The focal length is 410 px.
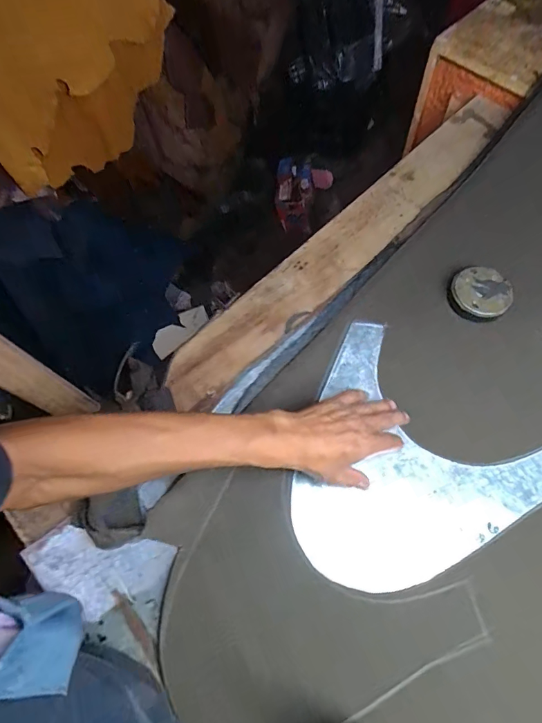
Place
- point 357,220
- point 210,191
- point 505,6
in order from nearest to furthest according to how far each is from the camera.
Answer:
point 357,220
point 505,6
point 210,191

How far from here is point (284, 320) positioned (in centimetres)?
57.0

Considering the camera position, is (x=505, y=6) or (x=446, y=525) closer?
(x=446, y=525)

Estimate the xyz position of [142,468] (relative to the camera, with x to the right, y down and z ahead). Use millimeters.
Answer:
(-108, 89, 341)

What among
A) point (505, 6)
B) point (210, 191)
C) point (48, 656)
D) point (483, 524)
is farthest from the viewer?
point (210, 191)

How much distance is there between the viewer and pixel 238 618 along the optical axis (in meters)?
0.466

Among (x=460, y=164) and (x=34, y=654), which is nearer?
(x=34, y=654)

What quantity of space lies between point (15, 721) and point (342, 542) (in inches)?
12.90

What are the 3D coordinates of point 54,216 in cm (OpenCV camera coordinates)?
(-54.4, -36.5, 102.3)

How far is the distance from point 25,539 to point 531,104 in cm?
91.7

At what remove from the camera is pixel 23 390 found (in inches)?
16.12

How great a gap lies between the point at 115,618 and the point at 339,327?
0.424 meters

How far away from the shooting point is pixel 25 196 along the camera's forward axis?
94.4 centimetres

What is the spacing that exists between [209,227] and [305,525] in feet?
4.210

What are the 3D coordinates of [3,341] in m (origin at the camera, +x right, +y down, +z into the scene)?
(-0.243, -0.018, 0.371)

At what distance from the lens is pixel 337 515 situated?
470 millimetres

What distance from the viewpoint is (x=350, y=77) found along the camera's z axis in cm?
153.7

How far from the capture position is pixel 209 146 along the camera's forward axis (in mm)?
1224

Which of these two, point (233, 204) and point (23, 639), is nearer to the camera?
point (23, 639)

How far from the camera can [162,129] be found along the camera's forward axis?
3.571ft

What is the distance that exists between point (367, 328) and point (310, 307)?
86mm

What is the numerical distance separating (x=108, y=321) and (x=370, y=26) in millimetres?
1381

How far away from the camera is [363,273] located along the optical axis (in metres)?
0.582
